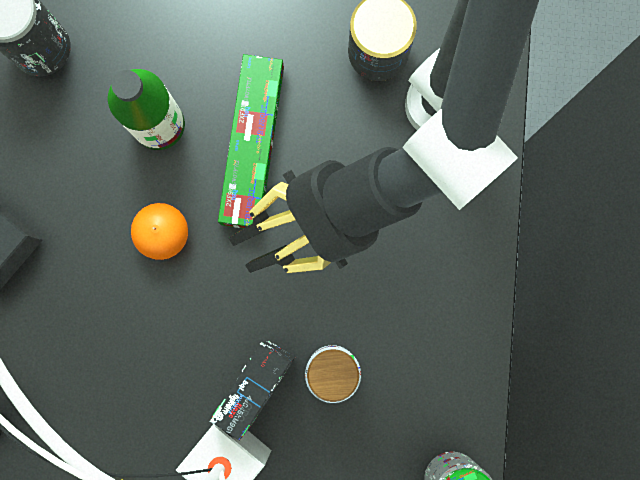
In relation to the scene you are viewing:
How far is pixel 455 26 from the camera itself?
84.4 centimetres

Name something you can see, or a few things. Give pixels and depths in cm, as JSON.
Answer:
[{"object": "box", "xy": [251, 139], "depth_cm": 115.3}, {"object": "jar", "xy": [332, 374], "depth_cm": 104.5}]

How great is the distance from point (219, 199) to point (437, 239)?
267 mm

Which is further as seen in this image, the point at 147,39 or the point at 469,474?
the point at 147,39

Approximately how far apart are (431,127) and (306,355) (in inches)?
19.72

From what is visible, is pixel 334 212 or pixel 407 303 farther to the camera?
pixel 407 303

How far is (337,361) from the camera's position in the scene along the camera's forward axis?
1.05 m

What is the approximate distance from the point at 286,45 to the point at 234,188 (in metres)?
0.20

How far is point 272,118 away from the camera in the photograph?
3.791ft

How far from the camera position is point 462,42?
26.97 inches

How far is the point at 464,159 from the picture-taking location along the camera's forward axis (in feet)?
2.39

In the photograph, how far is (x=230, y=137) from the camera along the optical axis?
115.5cm

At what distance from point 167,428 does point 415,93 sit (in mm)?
492

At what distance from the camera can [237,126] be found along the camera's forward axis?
115.5cm

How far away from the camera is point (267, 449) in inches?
44.92

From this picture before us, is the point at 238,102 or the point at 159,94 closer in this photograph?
the point at 159,94

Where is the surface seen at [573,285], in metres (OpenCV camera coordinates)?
(0.408, 0.073, 1.586)

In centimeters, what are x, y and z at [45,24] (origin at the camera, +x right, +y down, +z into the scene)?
(-30.5, -23.9, 109.2)
